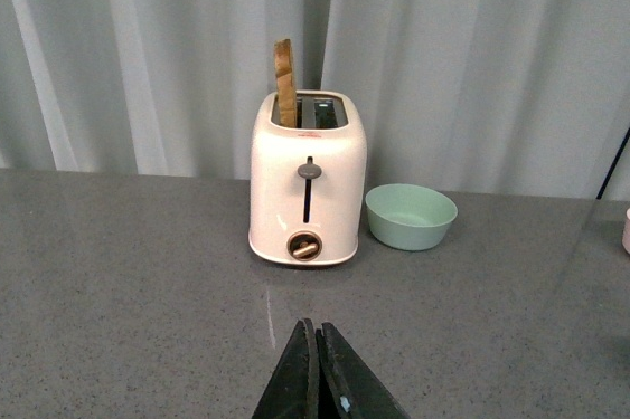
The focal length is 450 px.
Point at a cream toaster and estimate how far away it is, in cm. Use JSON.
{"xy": [308, 170], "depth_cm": 44.2}
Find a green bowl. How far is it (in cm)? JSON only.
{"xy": [422, 211], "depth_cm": 64.5}
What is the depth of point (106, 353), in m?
0.421
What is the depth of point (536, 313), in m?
0.482
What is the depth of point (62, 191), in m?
0.726
